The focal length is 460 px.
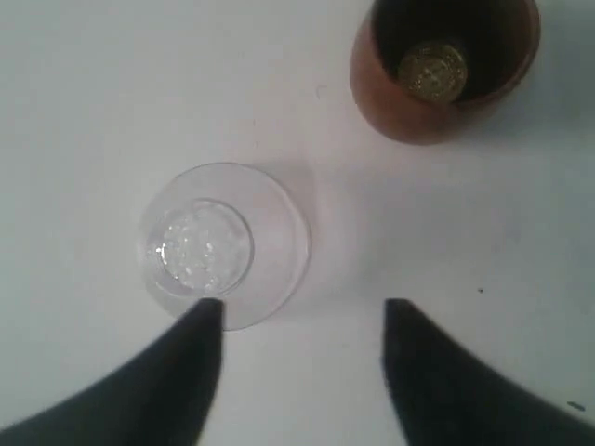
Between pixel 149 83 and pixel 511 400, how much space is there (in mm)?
260

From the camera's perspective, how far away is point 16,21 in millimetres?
286

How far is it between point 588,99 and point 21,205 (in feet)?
1.089

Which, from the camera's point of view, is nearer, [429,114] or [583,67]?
[429,114]

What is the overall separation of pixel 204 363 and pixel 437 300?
189 mm

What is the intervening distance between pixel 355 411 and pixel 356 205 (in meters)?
0.116

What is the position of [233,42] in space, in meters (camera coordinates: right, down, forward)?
(-0.037, -0.095, 0.274)

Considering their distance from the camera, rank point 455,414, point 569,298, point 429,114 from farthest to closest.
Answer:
point 569,298 > point 429,114 > point 455,414

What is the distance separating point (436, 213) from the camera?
10.27 inches

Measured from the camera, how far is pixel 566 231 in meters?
0.254

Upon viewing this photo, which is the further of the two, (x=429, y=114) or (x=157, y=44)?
(x=157, y=44)

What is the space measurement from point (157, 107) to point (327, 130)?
10.3 centimetres

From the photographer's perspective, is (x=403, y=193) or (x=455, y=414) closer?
(x=455, y=414)

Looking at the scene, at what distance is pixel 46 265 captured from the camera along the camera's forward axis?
10.87 inches

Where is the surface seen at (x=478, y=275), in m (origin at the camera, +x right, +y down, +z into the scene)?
(0.102, 0.041, 0.258)

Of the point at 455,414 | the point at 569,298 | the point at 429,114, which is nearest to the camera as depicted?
the point at 455,414

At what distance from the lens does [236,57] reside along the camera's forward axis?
0.896ft

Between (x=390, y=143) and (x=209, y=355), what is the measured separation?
188 mm

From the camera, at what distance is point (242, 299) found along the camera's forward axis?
0.258 m

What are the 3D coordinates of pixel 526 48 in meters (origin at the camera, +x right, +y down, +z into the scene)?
(0.086, -0.058, 0.173)

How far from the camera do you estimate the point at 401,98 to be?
18.3 centimetres

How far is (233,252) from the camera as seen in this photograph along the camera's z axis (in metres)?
0.262

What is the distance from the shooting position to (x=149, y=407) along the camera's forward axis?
6.9 cm
